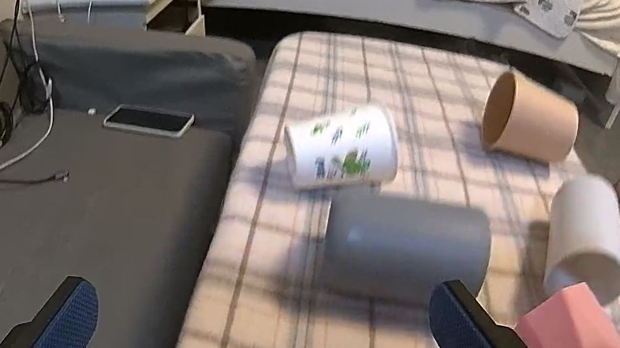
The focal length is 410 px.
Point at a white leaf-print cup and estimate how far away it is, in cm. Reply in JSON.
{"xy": [339, 154], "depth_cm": 30.8}
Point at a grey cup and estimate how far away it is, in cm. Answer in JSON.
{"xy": [405, 246], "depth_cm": 22.4}
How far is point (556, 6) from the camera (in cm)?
109.0
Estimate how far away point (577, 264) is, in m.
0.220
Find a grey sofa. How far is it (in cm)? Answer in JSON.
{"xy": [47, 243], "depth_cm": 53.0}
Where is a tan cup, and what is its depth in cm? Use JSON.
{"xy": [530, 124], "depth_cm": 33.7}
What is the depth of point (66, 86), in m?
0.759
